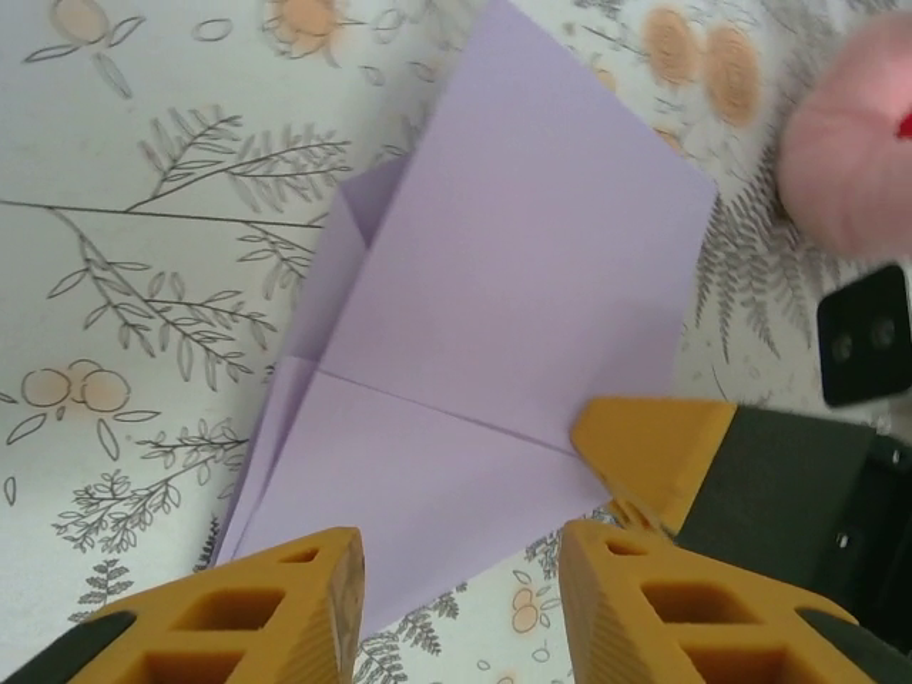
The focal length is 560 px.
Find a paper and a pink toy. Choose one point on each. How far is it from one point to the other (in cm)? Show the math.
Paper: pixel (520, 291), depth ~ 15.8 cm
Pink toy: pixel (847, 143), depth ~ 21.8 cm
Offset in the image plane ~ 15.0 cm
Depth offset = 21.8 - 15.8 = 6.0 cm
Distance = sqrt(offset in the image plane**2 + depth offset**2) = sqrt(15.0**2 + 6.0**2) = 16.2 cm
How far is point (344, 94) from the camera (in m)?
0.145
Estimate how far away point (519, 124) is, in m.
0.158
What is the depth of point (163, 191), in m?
0.125
